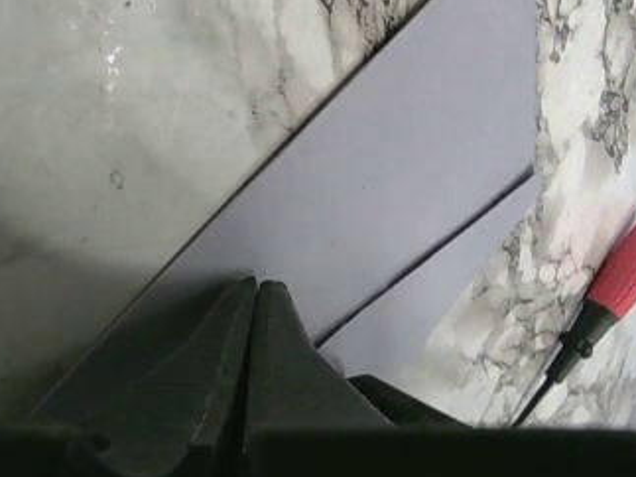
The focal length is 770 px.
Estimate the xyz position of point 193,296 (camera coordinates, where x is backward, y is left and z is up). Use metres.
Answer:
(-0.143, 0.023, -0.011)

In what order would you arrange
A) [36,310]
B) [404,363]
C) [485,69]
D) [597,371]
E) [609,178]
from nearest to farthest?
[36,310]
[485,69]
[404,363]
[609,178]
[597,371]

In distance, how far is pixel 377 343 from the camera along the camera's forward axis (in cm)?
21.5

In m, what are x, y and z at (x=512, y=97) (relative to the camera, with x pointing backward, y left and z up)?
(-0.217, -0.055, 0.040)

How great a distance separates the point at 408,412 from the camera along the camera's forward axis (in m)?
0.192

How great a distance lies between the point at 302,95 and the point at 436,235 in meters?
0.085

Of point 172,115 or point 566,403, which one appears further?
point 566,403

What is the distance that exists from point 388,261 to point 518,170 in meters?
0.068

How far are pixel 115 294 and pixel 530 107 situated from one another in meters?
0.150

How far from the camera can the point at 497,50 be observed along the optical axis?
0.650 ft

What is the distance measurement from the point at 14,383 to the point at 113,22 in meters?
0.057

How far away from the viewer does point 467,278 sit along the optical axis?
249 millimetres

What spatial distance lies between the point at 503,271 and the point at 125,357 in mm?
170

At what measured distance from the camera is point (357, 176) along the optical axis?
171mm

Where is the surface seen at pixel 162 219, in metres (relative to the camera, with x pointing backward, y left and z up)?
(-0.128, 0.026, 0.003)

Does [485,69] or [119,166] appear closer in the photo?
[119,166]

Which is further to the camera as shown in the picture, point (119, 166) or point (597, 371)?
point (597, 371)

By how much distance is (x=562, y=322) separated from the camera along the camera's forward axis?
1.211ft

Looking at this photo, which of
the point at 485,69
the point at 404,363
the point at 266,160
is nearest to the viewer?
the point at 266,160

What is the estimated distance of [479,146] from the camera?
0.704ft

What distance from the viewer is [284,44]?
133 millimetres

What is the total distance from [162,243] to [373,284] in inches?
3.15

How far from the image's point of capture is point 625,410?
671 millimetres
